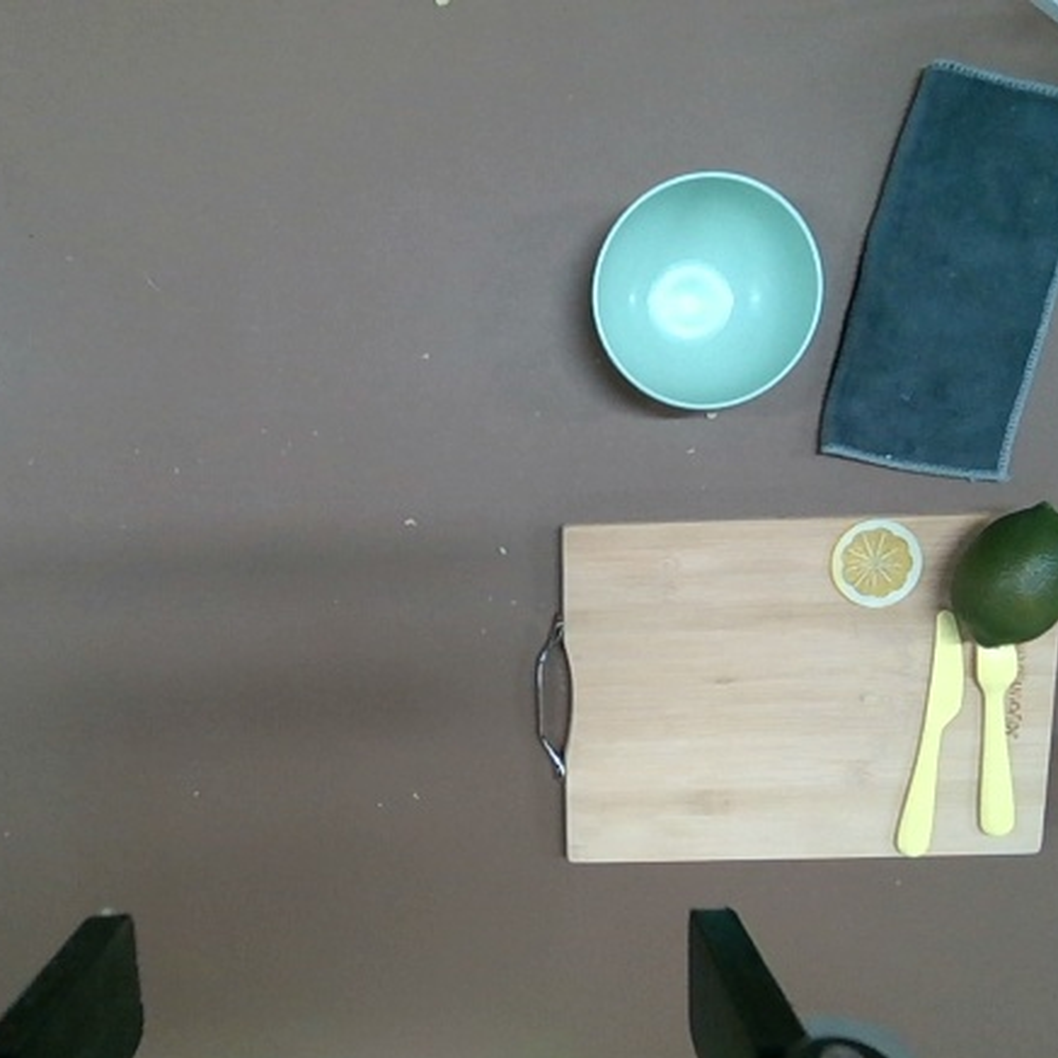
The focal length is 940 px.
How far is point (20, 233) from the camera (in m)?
0.59
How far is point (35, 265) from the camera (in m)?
0.60
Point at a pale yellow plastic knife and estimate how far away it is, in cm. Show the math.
Location: (947, 671)
Endpoints: (913, 856), (956, 625)
Span in pixels = sqrt((956 - 913)**2 + (856 - 625)**2) = 235 px
True span ~ 16.2 cm
Distance = focal length * true span / span in pixels = 940 * 16.2 / 235 = 64.8 cm
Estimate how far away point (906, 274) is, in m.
0.58
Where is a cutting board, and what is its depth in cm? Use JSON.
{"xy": [744, 703], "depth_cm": 63.1}
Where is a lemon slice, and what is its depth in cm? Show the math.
Location: (877, 558)
Endpoints: (831, 562), (921, 562)
Span in pixels = 921 - 831 = 90 px
True span ~ 5.9 cm
Distance = focal length * true span / span in pixels = 940 * 5.9 / 90 = 61.6 cm
